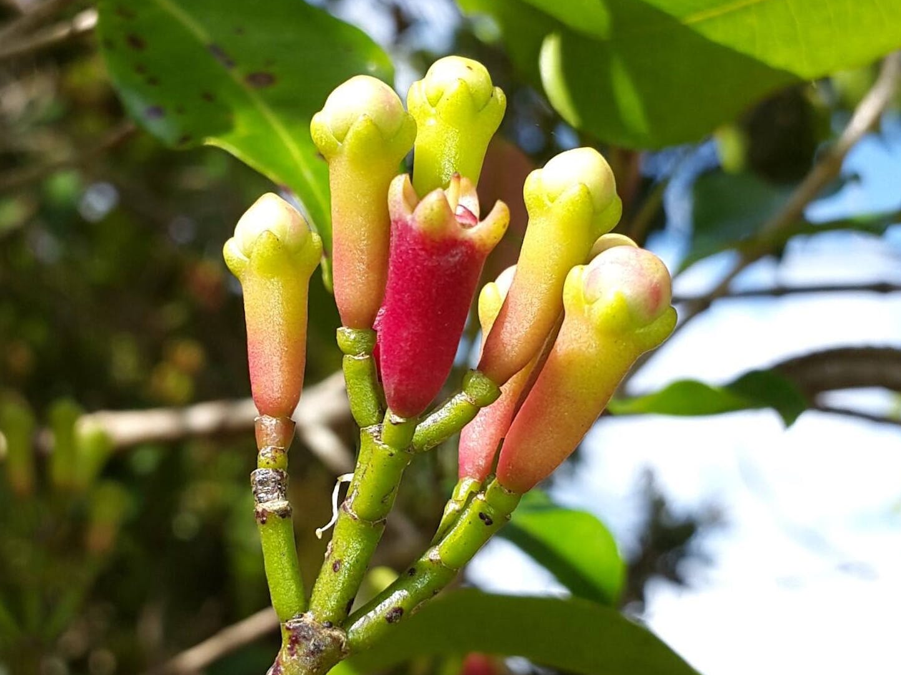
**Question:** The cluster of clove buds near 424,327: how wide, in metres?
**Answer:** Something like 0.026 m.

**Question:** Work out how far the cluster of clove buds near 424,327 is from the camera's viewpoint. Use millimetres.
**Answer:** Around 120 mm.

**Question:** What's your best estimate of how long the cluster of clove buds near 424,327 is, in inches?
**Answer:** About 1.5 in.

